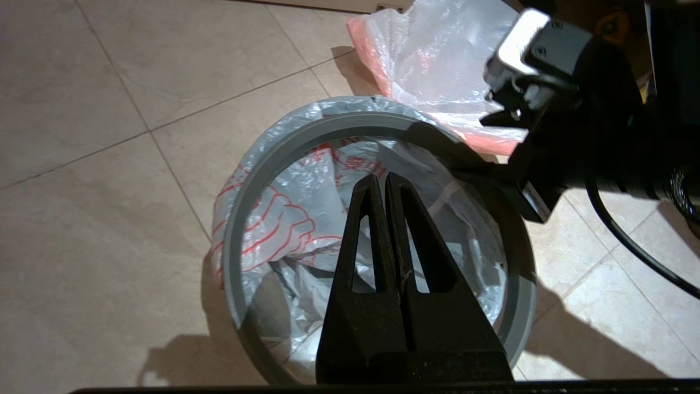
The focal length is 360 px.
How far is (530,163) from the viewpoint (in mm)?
254

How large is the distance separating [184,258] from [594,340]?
698mm

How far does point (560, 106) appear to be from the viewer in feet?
0.800

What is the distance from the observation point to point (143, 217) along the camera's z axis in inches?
22.23

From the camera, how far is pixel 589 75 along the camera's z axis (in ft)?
0.721

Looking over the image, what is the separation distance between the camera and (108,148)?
23.50 inches

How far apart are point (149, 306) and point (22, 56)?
51.3 centimetres

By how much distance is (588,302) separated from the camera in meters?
0.629

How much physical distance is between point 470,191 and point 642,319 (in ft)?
1.947

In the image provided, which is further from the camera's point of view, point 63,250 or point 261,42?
point 261,42

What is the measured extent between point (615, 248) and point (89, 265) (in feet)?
3.000

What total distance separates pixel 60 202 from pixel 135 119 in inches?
6.99

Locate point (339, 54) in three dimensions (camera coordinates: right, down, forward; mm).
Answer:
(-19, -305, 740)

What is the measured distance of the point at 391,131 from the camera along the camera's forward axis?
0.998 ft

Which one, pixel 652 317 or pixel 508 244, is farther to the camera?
pixel 652 317

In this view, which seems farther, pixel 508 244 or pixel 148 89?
pixel 148 89

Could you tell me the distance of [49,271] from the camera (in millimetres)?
519

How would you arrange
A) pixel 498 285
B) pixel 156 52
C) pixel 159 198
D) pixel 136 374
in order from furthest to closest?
1. pixel 156 52
2. pixel 159 198
3. pixel 136 374
4. pixel 498 285

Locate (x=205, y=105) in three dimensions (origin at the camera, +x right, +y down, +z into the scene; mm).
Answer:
(-261, -175, 651)

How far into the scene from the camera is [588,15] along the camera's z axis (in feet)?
2.921

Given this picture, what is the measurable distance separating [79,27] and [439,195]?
0.767 m

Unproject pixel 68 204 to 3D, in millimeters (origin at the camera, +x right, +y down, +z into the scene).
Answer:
(-438, 4, 556)

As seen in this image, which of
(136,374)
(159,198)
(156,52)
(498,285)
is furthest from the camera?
(156,52)
